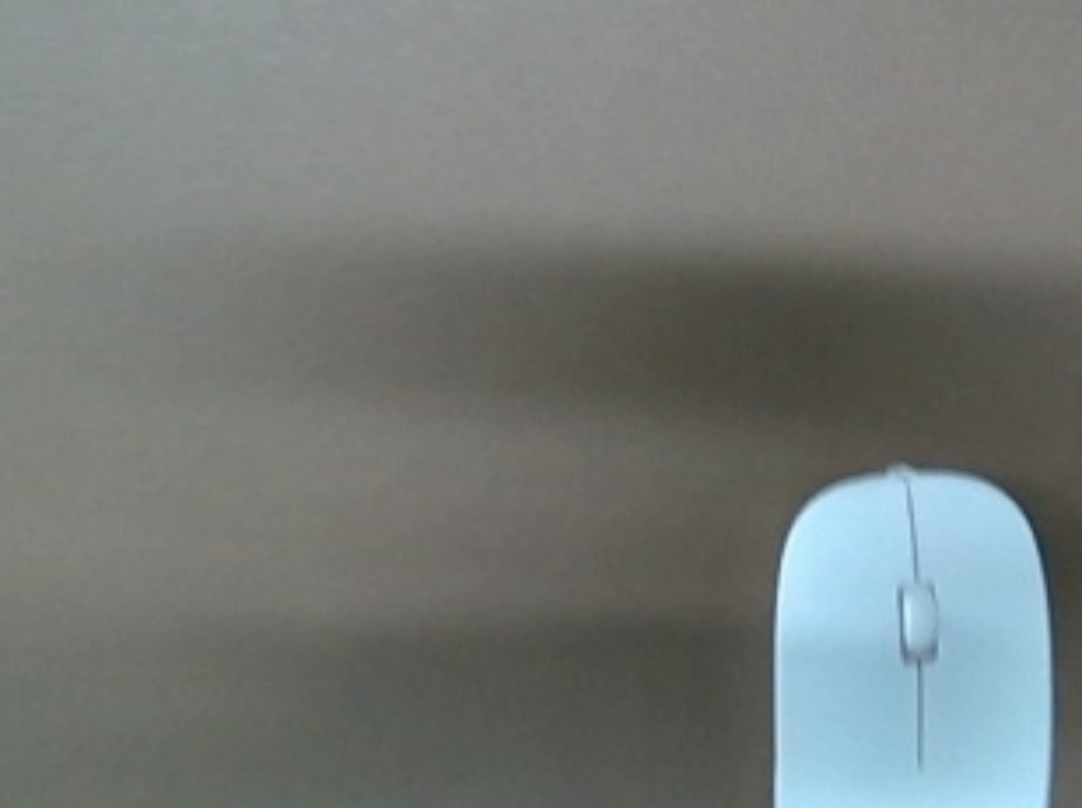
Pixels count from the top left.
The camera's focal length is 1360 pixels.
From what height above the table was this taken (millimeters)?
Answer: About 263mm.
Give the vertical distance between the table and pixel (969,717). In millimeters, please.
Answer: About 17mm.
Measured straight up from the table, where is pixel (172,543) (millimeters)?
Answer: About 0mm.
